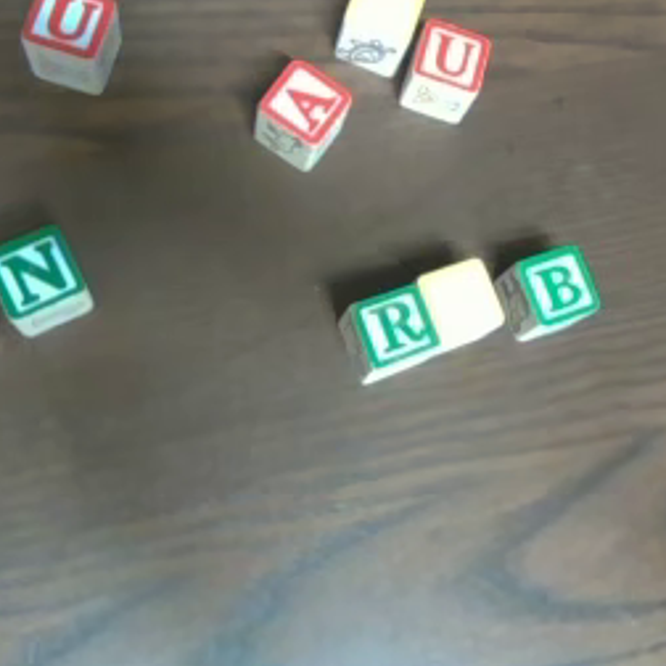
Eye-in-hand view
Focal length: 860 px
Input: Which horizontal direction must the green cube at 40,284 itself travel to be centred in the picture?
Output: Right.
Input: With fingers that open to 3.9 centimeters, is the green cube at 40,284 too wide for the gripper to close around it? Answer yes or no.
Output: No.
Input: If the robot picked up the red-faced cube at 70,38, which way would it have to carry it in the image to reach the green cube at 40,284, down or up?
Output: Down.
